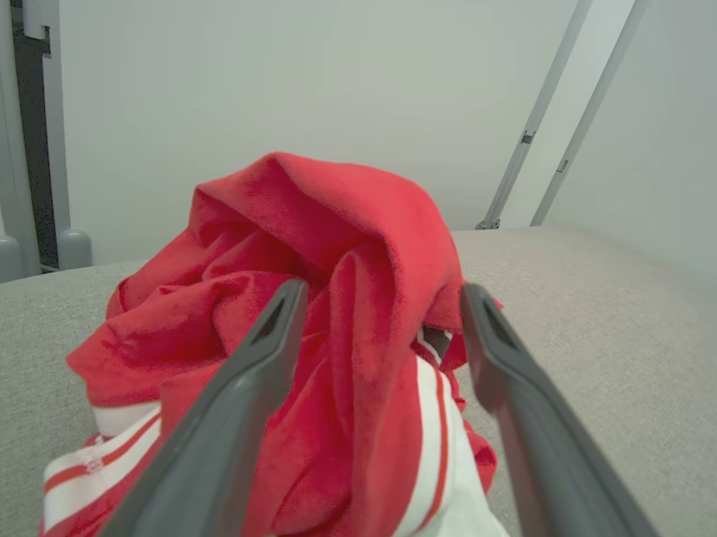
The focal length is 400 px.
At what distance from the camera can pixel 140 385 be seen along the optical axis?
5.72 inches

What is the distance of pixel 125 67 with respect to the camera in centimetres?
51.4

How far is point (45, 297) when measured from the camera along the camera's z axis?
300 mm

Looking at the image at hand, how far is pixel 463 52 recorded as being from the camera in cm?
82.3

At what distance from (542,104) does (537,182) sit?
0.720ft

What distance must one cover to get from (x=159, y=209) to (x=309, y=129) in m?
0.285

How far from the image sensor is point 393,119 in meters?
0.815

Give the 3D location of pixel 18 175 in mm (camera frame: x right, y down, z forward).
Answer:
(-429, -117, 511)

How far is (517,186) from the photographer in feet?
3.971

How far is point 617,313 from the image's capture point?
0.468 m

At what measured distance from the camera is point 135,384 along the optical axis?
0.145 m

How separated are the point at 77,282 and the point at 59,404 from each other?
139 millimetres

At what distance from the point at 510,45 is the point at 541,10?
11.3cm

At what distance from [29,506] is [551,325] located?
1.363ft

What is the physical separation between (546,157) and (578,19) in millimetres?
353

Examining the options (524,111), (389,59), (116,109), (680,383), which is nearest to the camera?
(680,383)

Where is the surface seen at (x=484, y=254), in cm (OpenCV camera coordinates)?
(17.3, -1.9, 53.0)

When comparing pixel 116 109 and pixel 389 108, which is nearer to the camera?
pixel 116 109

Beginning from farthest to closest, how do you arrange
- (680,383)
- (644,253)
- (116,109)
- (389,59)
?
(644,253)
(389,59)
(116,109)
(680,383)

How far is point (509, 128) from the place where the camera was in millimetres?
1065

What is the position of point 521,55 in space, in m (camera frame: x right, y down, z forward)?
(0.396, -0.521, 0.932)

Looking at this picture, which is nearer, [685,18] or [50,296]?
[50,296]

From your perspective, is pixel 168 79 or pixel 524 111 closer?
pixel 168 79
